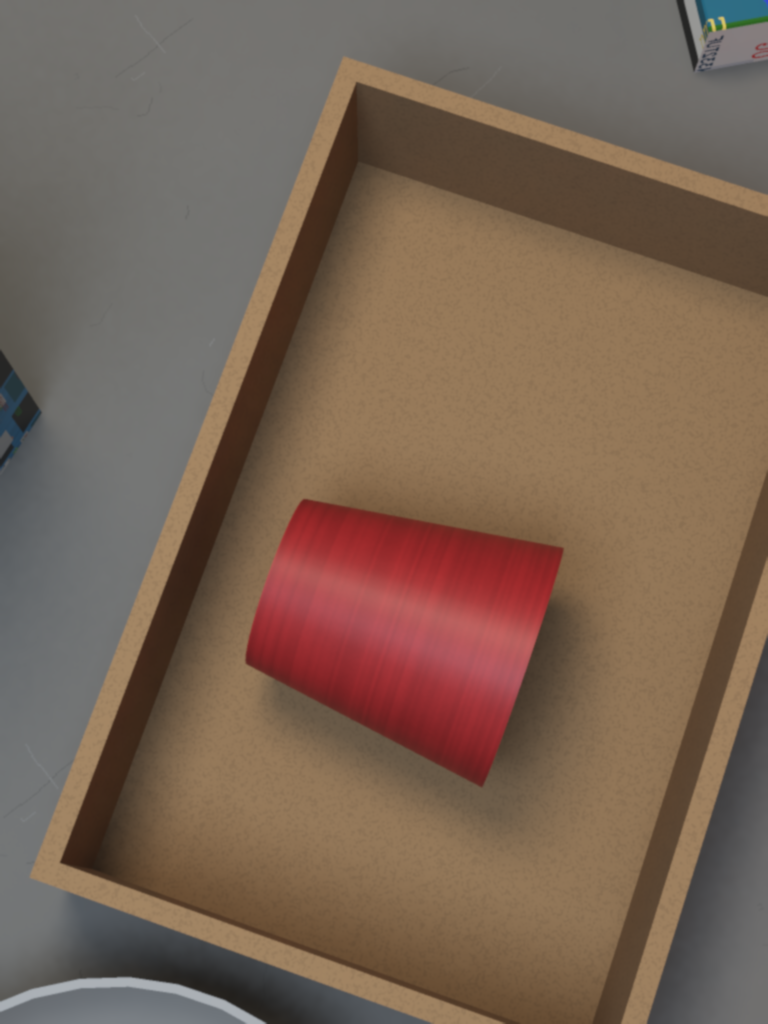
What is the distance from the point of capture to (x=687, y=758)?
0.661 meters

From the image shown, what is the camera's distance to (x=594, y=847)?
0.685 meters

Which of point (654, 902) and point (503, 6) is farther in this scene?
point (503, 6)

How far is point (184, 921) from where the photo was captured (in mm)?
609

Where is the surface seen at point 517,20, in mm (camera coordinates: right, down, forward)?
(53, -194, 756)

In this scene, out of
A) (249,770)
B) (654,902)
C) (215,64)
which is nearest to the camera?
(654,902)

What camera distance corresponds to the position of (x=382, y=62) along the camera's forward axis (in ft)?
2.466

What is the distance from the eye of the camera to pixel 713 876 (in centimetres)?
68.6

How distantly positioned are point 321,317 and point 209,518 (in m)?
0.099

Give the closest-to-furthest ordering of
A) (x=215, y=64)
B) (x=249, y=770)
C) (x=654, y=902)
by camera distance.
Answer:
1. (x=654, y=902)
2. (x=249, y=770)
3. (x=215, y=64)

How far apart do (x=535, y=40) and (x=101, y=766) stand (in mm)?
334

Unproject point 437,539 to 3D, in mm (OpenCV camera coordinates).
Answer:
(18, 9, 639)

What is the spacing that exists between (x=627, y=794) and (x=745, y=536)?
4.16 inches

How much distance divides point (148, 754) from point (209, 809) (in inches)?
1.17

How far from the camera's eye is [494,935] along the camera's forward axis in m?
0.679

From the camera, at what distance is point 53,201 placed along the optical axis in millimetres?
739

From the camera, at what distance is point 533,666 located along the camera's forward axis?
0.699 meters

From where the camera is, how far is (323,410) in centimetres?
71.9

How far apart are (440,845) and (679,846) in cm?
10.4

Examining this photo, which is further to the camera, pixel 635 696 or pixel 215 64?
pixel 215 64

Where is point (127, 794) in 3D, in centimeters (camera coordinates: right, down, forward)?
(-9.2, 10.2, 68.8)

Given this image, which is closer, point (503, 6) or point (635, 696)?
point (635, 696)

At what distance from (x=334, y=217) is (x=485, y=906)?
0.263m
